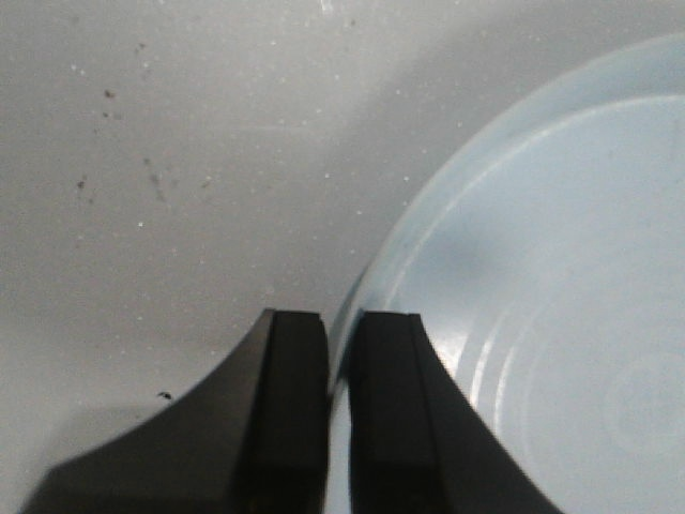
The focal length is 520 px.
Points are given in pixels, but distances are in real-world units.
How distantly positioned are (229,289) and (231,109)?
0.042m

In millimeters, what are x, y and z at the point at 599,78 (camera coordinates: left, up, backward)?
(-63, 38, -129)

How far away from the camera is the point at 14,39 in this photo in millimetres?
113

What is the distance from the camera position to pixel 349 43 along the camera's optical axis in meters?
0.121

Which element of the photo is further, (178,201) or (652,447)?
(652,447)

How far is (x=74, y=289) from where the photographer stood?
0.396 ft

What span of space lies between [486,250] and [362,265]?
1.28 inches

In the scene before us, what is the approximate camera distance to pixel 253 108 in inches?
4.74

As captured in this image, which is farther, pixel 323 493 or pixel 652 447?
pixel 652 447

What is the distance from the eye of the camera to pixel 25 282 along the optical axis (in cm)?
11.9

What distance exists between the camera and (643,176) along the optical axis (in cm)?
13.4

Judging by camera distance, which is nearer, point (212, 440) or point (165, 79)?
point (212, 440)

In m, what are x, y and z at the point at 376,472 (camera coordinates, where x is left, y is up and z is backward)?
(-0.004, -0.032, -0.070)

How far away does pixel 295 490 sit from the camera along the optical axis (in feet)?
0.231

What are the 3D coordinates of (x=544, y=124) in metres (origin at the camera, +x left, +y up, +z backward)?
(-0.050, 0.027, -0.130)

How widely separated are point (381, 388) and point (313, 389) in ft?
0.037

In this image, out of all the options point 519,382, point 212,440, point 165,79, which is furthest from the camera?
point 519,382

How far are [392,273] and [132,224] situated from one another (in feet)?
0.205

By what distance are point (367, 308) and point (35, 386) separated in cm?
7.9

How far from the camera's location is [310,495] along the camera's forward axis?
0.232ft

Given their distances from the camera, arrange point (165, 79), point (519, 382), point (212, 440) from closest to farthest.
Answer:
point (212, 440) → point (165, 79) → point (519, 382)

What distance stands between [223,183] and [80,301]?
4.2 centimetres

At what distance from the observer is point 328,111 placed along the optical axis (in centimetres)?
12.2
